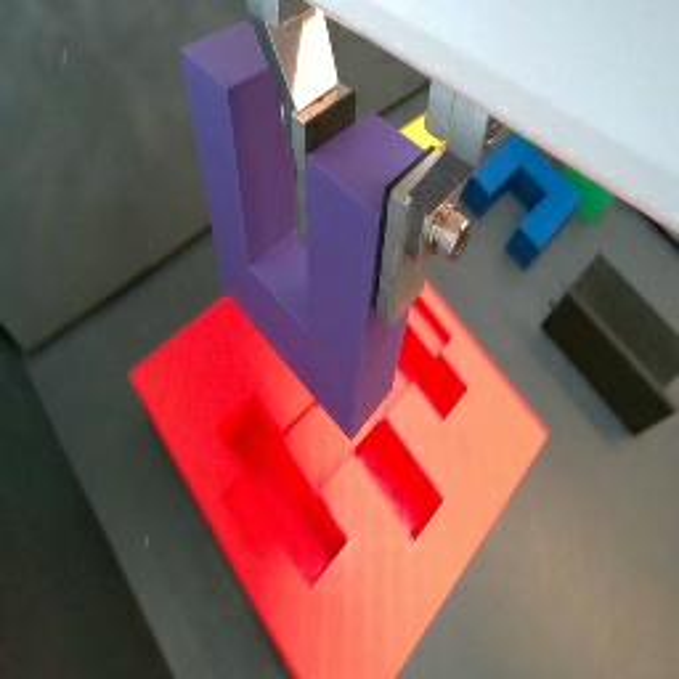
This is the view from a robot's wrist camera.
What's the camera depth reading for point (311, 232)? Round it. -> 0.14 meters
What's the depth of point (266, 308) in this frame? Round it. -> 0.20 meters
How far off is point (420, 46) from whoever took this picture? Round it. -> 0.08 meters
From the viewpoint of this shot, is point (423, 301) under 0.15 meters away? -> Nope
